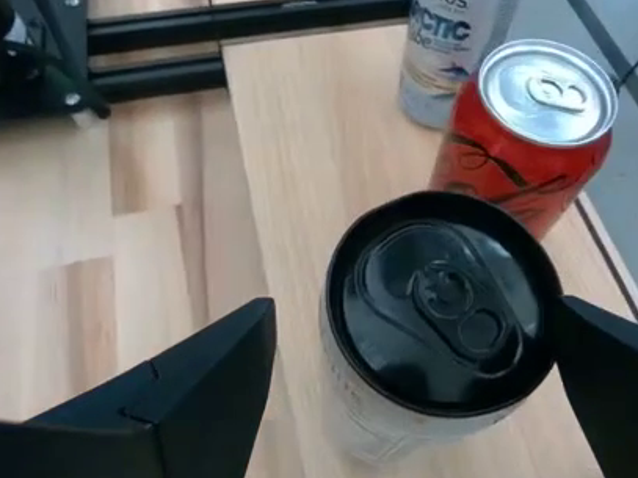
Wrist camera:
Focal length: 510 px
Question: How far away from the viewer does the spot at pixel x=460, y=173 sit? Reply in plain English.
Answer: I'd say 0.211 meters.

Question: Compare the depth of the spot at pixel x=425, y=387 and the spot at pixel x=97, y=373; which is closer to the camera? Reply in plain English.
Answer: That's the spot at pixel x=425, y=387.

Question: Tell me how far into the scene the spot at pixel x=295, y=378 sits, measured from the camera. Reply in plain English.
Answer: I'd estimate 0.260 meters.

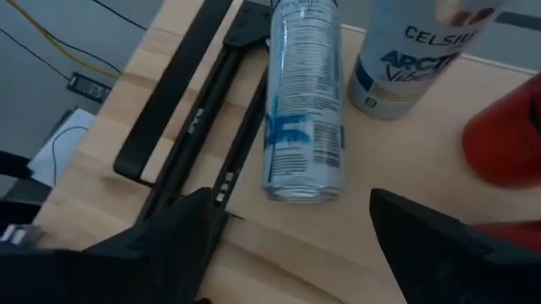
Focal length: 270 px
Question: How far away from the viewer does the spot at pixel x=470, y=84 sit? Reply in plain English.
Answer: I'd say 0.228 meters.

Question: Compare the depth of the spot at pixel x=100, y=123 and the spot at pixel x=93, y=63; which is closer to the camera? Reply in plain English.
Answer: That's the spot at pixel x=100, y=123.

Question: Tell me how far into the scene the spot at pixel x=524, y=24 sits, measured from the camera. Reply in plain English.
Answer: I'd estimate 1.217 meters.

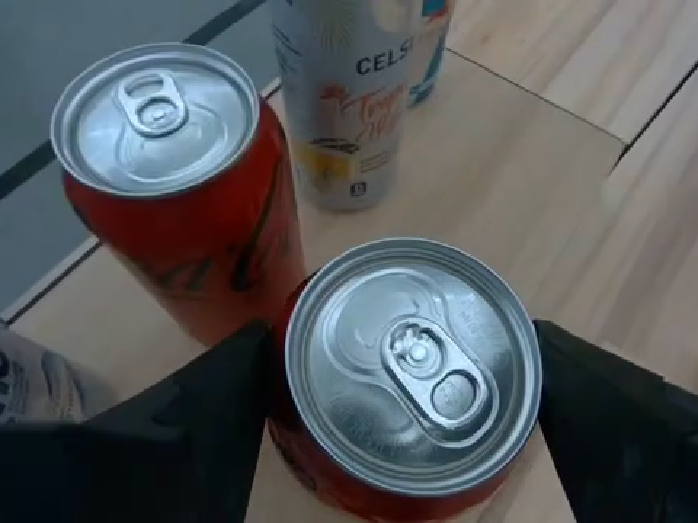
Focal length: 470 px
Question: How far away from the viewer does the spot at pixel x=304, y=193 sit? Reply in plain English.
Answer: I'd say 0.261 meters.

Question: Compare the depth of the spot at pixel x=573, y=356 and the spot at pixel x=19, y=140; which is closer to the camera? Reply in plain English.
Answer: That's the spot at pixel x=573, y=356.

Question: Tell me how far into the scene the spot at pixel x=410, y=281 sits, measured from the camera. Reply in plain English.
Answer: I'd estimate 0.101 meters.

